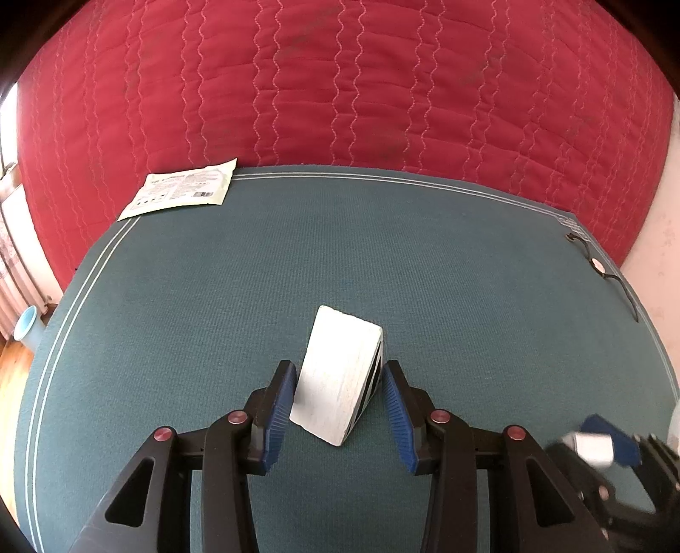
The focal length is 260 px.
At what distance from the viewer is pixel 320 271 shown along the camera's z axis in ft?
0.607

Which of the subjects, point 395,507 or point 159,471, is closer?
point 159,471

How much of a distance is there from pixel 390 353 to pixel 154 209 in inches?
11.10

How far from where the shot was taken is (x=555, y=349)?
0.153m

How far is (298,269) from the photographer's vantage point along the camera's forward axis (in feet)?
0.608

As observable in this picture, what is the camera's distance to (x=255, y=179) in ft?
0.924

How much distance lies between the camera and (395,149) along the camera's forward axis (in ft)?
1.011

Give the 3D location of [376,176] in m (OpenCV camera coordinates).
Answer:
(0.046, -0.155, 0.307)

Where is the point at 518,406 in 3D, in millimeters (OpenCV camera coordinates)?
(109, 67, 124)

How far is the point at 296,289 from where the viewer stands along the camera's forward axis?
173mm

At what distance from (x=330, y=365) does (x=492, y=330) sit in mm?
124

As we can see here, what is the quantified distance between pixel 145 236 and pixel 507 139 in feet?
1.618

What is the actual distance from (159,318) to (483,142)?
1.447 feet

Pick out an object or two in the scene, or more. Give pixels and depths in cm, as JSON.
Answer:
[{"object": "teal mat", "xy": [255, 276], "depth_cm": 17.7}, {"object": "flat white printed sachet", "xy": [181, 191], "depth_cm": 24.7}, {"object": "red quilted blanket", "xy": [340, 85], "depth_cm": 24.3}]

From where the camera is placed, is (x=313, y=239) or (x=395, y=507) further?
(x=313, y=239)

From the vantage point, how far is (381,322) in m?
0.161

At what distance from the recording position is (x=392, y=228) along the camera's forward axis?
23.0 centimetres

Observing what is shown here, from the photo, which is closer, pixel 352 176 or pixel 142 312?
pixel 142 312
